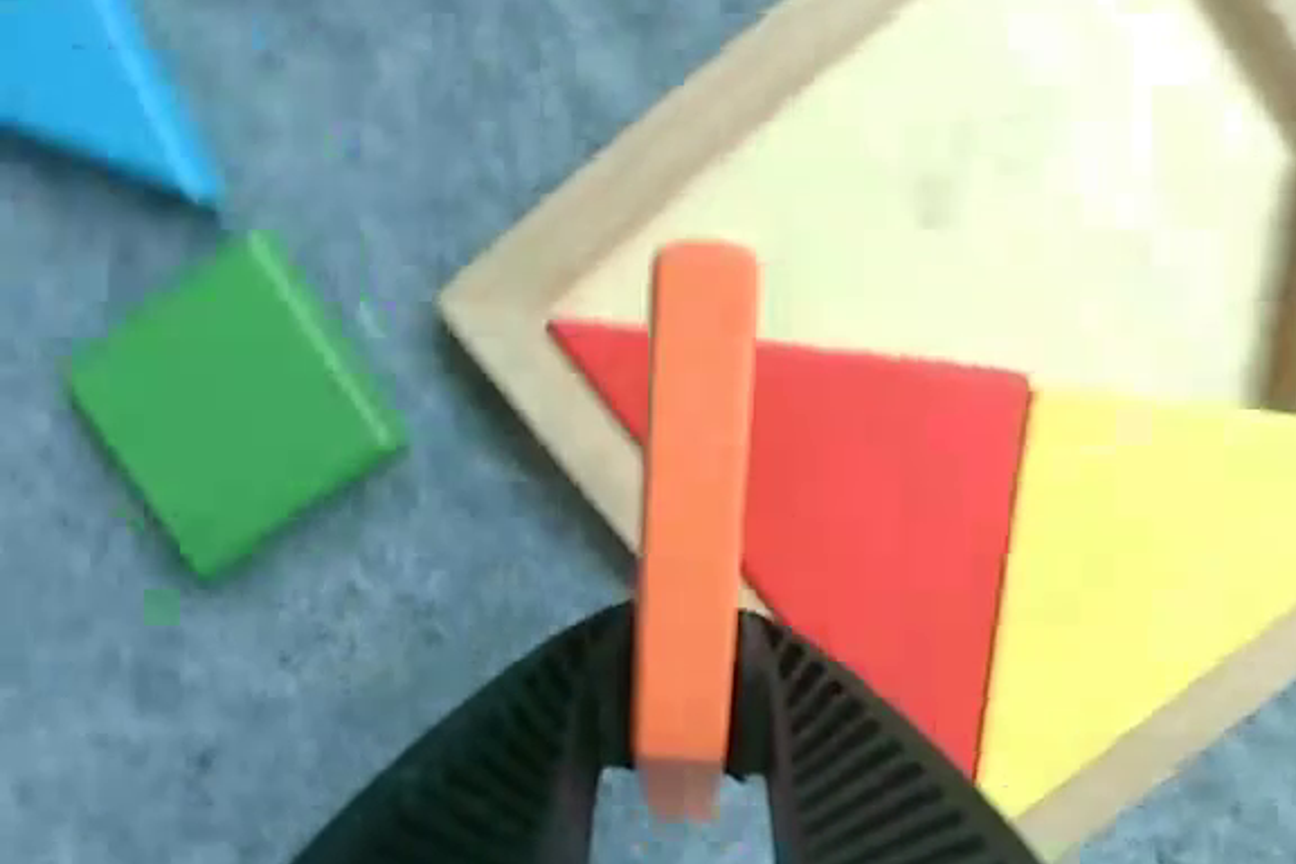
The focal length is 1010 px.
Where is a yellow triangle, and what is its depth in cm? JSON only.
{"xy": [1191, 536], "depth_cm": 14.4}
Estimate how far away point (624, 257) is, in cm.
14.6
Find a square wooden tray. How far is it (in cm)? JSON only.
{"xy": [507, 277], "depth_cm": 14.2}
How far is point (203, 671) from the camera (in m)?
0.16
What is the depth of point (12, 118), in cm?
13.5
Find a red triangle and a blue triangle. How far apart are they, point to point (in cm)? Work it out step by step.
Red triangle: pixel (876, 491), depth ~ 14.4 cm
Blue triangle: pixel (102, 75), depth ~ 13.5 cm
Gap in the image plane ~ 11.8 cm
Depth gap = 14.4 - 13.5 = 0.9 cm
Total distance = sqrt(gap in the image plane**2 + depth gap**2) = sqrt(11.8**2 + 0.9**2) = 11.8 cm
